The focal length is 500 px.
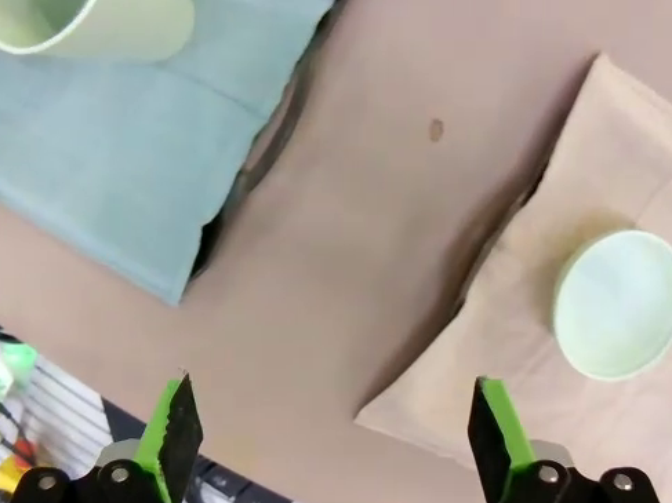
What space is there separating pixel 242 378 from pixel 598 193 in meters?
0.323

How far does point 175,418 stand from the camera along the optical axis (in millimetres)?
115

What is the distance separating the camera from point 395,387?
0.380 metres

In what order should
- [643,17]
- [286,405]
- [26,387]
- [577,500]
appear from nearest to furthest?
[577,500] < [643,17] < [286,405] < [26,387]

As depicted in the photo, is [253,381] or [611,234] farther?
[253,381]

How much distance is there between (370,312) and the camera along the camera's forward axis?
1.279 feet

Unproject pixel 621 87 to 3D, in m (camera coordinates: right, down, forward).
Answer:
(0.220, -0.126, 0.328)

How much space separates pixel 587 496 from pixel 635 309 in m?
0.312

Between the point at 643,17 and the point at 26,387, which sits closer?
the point at 643,17

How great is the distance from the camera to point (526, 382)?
0.385 metres

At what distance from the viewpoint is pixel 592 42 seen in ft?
1.062

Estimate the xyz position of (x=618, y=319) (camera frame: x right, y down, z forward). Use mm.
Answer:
(219, 52, 344)

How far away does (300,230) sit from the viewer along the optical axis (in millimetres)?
377

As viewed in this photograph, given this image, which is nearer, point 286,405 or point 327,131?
point 327,131

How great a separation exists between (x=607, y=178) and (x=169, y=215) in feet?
1.089

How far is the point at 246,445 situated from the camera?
1.417ft

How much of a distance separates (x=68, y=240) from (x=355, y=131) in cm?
25.2

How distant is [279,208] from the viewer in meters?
0.374

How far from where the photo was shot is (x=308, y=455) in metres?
0.429

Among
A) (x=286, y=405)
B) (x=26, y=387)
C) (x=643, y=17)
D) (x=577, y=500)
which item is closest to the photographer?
(x=577, y=500)

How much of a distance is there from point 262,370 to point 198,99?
22.4cm

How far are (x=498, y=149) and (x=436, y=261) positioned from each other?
0.315 ft

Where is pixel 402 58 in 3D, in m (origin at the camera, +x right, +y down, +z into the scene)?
(0.048, -0.139, 0.340)
